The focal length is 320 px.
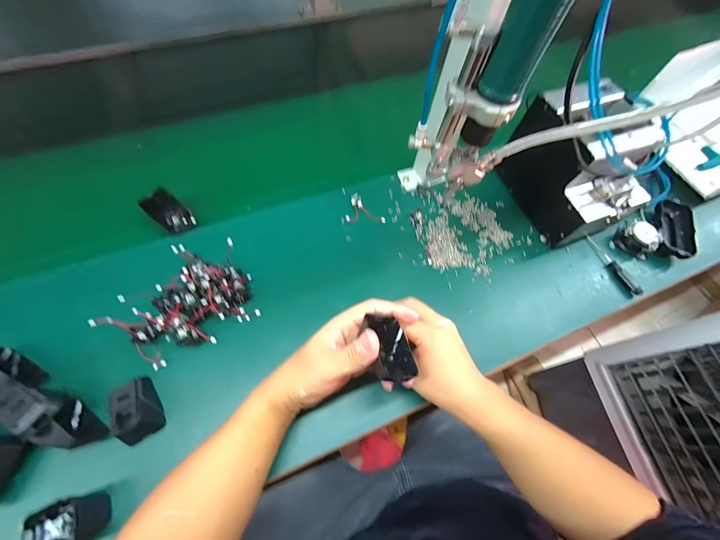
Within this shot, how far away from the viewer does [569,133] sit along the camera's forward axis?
250mm

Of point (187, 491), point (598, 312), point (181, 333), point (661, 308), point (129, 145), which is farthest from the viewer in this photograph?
point (661, 308)

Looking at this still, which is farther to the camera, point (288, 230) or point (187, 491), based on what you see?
point (288, 230)

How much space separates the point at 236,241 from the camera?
0.45 metres

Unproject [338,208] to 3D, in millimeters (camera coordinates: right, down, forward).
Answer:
(-34, -99, 504)

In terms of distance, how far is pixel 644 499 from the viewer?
1.007 feet

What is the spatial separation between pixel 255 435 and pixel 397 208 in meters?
0.37

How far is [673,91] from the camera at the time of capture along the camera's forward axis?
51.3 centimetres

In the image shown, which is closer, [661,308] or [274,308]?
[274,308]

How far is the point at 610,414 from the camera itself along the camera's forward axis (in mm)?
730

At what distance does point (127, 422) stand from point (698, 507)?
0.94m

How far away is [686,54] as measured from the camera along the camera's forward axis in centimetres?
50.2

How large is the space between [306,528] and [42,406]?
34.5 centimetres

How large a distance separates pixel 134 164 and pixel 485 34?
3.030 ft

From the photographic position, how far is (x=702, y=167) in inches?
22.04

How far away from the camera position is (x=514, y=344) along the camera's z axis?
432 millimetres

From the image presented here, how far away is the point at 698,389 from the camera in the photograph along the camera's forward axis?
0.57 meters

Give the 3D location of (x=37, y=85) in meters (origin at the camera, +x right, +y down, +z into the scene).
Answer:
(-0.690, -0.395, 0.676)

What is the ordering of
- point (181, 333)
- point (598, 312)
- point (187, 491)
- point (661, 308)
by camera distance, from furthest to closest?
1. point (661, 308)
2. point (598, 312)
3. point (181, 333)
4. point (187, 491)

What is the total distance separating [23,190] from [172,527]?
2.333 feet

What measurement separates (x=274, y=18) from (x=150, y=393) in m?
0.96

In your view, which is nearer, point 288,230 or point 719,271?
point 288,230

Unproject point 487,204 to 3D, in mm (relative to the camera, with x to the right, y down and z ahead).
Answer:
(215, -111, 530)
